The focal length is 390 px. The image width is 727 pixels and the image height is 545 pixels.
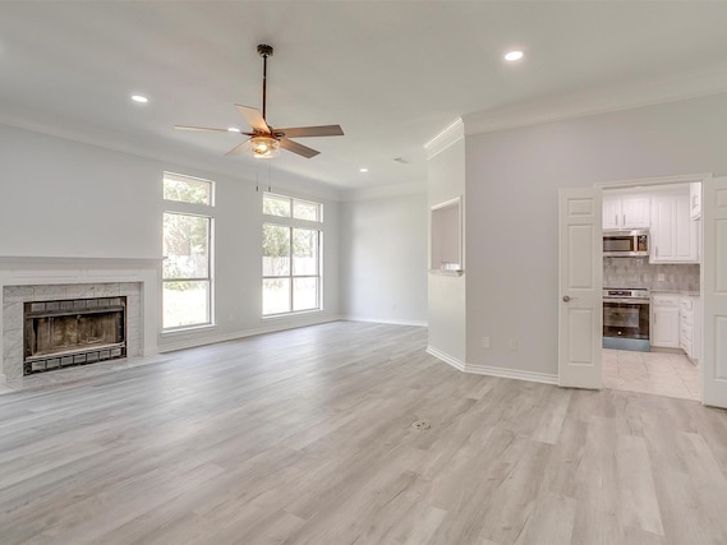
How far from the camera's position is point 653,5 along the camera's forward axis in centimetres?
272

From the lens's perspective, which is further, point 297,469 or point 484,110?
point 484,110

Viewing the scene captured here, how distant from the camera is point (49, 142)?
16.4ft

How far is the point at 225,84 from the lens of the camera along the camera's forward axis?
3.99m

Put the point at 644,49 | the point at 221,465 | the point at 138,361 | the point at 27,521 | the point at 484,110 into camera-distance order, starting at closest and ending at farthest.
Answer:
the point at 27,521 → the point at 221,465 → the point at 644,49 → the point at 484,110 → the point at 138,361

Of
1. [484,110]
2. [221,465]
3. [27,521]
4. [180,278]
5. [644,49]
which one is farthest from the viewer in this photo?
[180,278]

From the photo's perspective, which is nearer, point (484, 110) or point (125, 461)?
point (125, 461)

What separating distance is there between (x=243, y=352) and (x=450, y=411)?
3668 mm

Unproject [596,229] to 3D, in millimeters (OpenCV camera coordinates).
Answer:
(2520, -472, 4141)

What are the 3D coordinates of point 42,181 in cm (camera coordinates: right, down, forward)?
(-404, -114, 495)

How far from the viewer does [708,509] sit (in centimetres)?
211

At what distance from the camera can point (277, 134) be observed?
3.41 meters

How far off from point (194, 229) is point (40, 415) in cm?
382

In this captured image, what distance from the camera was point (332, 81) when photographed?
12.9 feet

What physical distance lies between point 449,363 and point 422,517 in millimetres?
3353

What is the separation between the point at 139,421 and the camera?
339cm

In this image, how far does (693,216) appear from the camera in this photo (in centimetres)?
565

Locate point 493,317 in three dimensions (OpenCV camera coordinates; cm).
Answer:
(160, 55, 472)

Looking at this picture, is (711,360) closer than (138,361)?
Yes

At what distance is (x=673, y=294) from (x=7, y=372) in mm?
9137

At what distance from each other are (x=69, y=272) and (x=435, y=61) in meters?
5.19

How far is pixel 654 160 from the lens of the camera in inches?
154

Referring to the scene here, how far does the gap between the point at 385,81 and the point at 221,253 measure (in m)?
4.50
